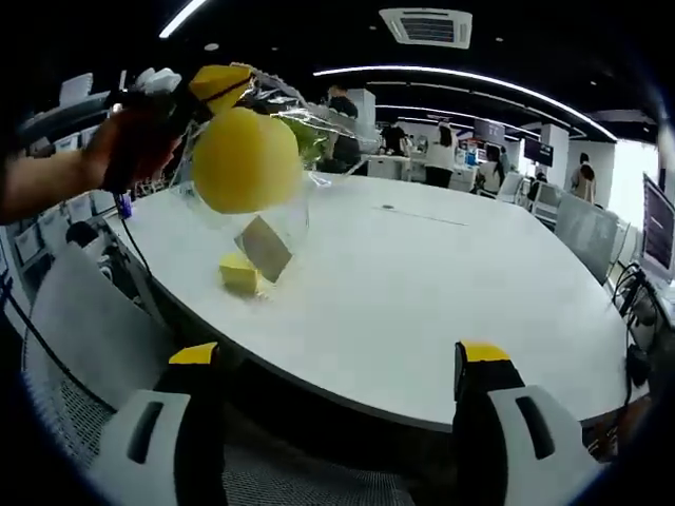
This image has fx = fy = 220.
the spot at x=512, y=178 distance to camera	1962 mm
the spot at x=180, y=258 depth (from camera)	395 mm
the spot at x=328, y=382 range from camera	188 mm
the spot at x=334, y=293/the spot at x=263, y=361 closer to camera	the spot at x=263, y=361
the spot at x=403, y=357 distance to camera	211 mm
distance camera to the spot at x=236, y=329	244 mm
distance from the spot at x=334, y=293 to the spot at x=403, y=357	138 mm
